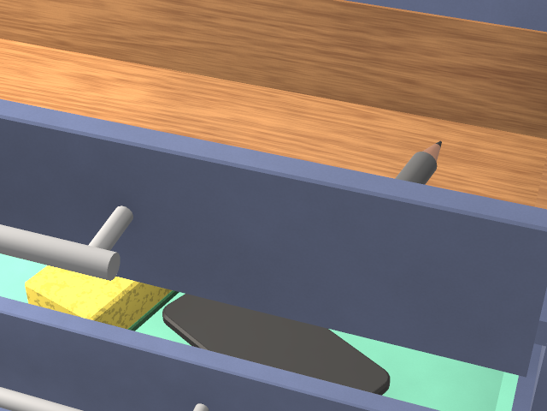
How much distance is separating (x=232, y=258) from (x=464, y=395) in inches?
10.80

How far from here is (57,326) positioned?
0.57 m

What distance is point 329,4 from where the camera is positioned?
0.51 meters

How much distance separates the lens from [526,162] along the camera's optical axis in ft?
1.63

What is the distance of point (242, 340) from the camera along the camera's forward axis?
2.123 ft

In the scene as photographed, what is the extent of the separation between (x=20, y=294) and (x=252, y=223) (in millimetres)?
349

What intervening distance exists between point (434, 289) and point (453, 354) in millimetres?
32

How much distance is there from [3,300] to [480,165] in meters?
0.28

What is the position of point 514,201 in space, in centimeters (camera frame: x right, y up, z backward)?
(11.1, 0.2, -47.1)

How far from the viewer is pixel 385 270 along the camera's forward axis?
1.244 ft

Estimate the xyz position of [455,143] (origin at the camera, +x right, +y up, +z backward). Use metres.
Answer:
(0.090, 0.031, -0.508)

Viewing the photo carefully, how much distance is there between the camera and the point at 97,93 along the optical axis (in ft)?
1.78

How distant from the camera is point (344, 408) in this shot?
0.53 meters

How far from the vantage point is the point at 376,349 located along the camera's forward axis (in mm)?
652

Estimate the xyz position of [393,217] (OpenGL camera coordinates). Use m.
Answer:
(0.043, -0.004, -0.363)

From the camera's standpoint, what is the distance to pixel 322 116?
52.7 cm
